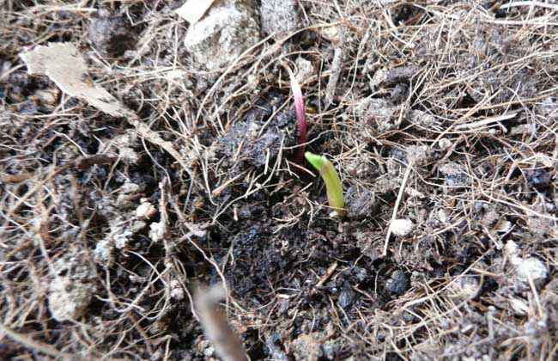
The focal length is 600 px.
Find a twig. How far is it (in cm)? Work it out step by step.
Location: (397, 205)
Edges: (384, 256), (410, 161)
Size in pixels = sqrt((410 - 384)**2 + (256 - 161)**2) = 98 px
Physical size ~ 2.6 cm
Distance = focal length * physical size / size in pixels = 600 * 2.6 / 98 = 15.9 cm
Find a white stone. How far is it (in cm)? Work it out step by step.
Location: (69, 298)
Edges: (51, 312), (89, 284)
Size in pixels = sqrt((89 - 51)**2 + (312 - 284)**2) = 47 px
Physical size ~ 1.2 cm
Distance = focal length * physical size / size in pixels = 600 * 1.2 / 47 = 15.3 cm
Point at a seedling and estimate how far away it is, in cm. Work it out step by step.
Location: (299, 116)
Edges: (289, 68), (301, 162)
Size in pixels = sqrt((301 - 289)**2 + (162 - 68)**2) = 95 px
Physical size ~ 2.6 cm
Distance = focal length * physical size / size in pixels = 600 * 2.6 / 95 = 16.4 cm
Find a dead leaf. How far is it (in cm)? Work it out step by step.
Location: (70, 75)
Edges: (33, 49), (125, 114)
Size in pixels = sqrt((125 - 33)**2 + (114 - 49)**2) = 113 px
Physical size ~ 3.2 cm
Distance = focal length * physical size / size in pixels = 600 * 3.2 / 113 = 17.0 cm
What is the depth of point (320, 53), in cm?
17.7
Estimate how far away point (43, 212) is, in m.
0.154
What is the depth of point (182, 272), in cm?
15.7
